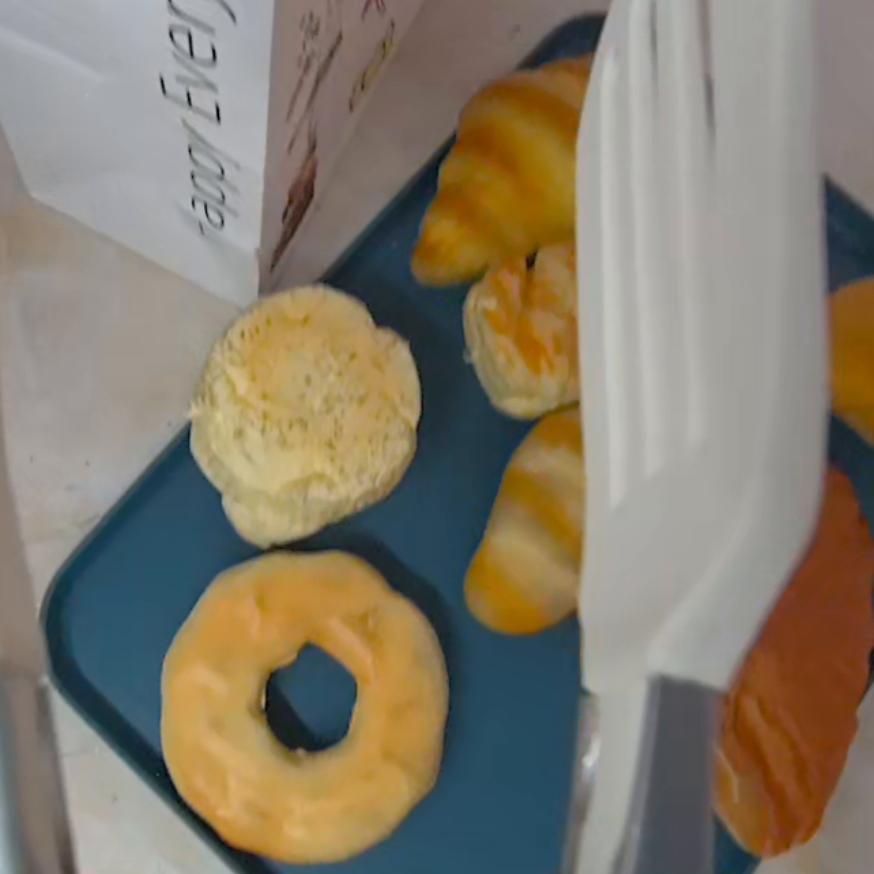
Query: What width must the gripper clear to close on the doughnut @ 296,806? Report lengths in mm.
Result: around 103mm
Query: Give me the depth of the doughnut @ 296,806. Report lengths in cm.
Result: around 32.2cm
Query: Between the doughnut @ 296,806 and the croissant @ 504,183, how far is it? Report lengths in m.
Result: around 0.240m
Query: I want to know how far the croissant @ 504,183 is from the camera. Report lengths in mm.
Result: around 371mm
